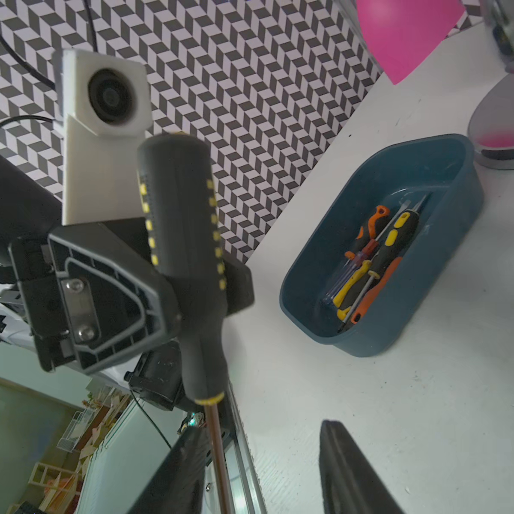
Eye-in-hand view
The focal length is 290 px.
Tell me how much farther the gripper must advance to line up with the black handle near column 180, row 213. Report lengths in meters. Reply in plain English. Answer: The axial distance from the jaws to the black handle near column 180, row 213 is 0.021 m.
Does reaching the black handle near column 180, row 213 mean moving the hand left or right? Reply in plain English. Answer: To center on the black handle near column 180, row 213, the arm must translate left.
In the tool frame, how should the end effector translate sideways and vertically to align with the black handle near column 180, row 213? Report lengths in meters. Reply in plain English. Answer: The alignment correction needed for the black handle near column 180, row 213 in the tool frame is 0.019 m to the left and 0.063 m up.
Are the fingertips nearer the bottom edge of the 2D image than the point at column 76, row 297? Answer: Yes.
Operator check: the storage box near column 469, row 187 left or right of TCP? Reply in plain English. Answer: The storage box near column 469, row 187 is positioned to the gripper's right.
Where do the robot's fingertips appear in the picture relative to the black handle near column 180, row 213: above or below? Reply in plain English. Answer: In the picture, the robot's fingertips are below the black handle near column 180, row 213.
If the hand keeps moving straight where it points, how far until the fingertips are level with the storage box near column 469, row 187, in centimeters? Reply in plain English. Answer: The along-axis distance from the fingertips to the storage box near column 469, row 187 works out to 19.7 cm.
